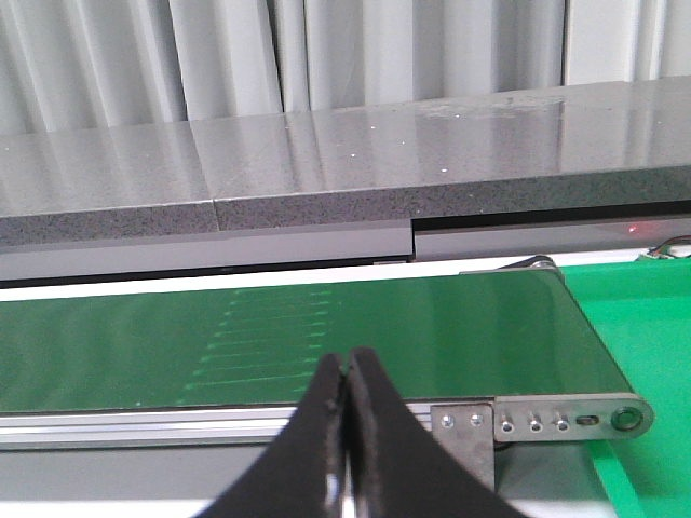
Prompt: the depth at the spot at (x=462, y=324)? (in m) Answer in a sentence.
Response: The distance between the lens and the spot at (x=462, y=324) is 0.363 meters.

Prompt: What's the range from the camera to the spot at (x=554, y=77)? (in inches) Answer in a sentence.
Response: The depth of the spot at (x=554, y=77) is 44.8 inches.

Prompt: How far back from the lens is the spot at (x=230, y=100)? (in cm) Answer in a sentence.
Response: The range from the camera to the spot at (x=230, y=100) is 123.1 centimeters.

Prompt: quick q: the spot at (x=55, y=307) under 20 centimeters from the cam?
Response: no

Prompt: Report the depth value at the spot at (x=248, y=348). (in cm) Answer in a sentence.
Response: In camera coordinates, the spot at (x=248, y=348) has a depth of 36.5 centimeters.

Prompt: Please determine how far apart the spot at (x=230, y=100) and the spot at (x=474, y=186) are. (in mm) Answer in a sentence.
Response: The Euclidean distance from the spot at (x=230, y=100) to the spot at (x=474, y=186) measures 816 millimeters.

